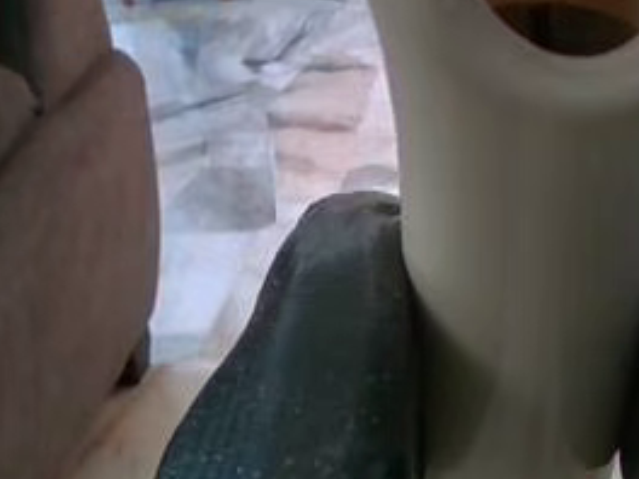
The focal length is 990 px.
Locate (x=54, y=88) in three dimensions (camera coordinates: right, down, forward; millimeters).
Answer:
(-268, -156, 1041)

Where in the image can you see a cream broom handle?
(565, 78)

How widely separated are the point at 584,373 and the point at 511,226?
0.017 metres

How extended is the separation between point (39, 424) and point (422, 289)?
3.239 ft

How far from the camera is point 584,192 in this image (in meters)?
0.066

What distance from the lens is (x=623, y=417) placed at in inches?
3.43

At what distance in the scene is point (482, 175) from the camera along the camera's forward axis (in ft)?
0.220

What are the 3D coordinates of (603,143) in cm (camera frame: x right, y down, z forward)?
(1.9, -0.6, 6.4)

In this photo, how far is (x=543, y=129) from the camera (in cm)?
6.3

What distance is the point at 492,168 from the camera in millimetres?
66

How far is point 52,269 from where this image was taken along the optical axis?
1.008 m

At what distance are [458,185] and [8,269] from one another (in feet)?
2.999

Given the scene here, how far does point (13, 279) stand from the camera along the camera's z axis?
0.944m

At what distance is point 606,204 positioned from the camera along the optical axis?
0.068 metres
